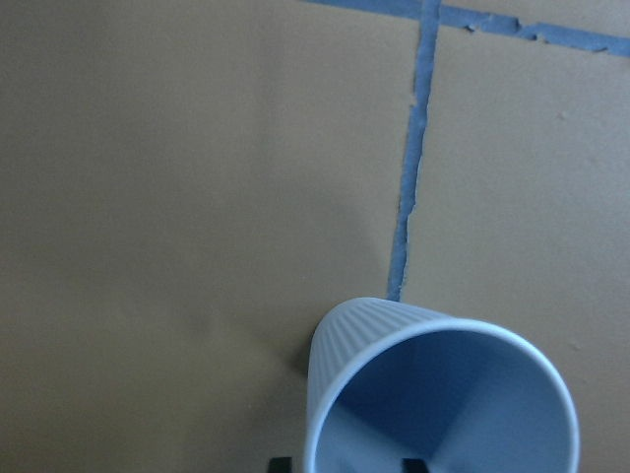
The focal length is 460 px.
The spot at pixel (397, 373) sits 236 mm from the camera.
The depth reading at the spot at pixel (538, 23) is 240 mm.
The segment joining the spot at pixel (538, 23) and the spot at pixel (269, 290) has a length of 199 mm.
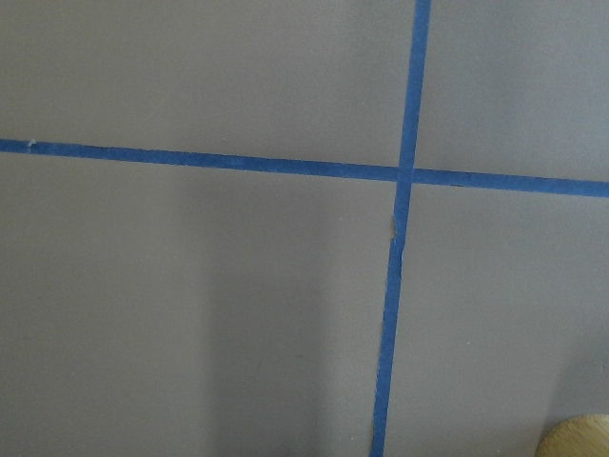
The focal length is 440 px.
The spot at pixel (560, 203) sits 291 mm from the camera.
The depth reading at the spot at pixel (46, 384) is 357 mm.
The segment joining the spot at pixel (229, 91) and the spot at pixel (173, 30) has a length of 61 mm.
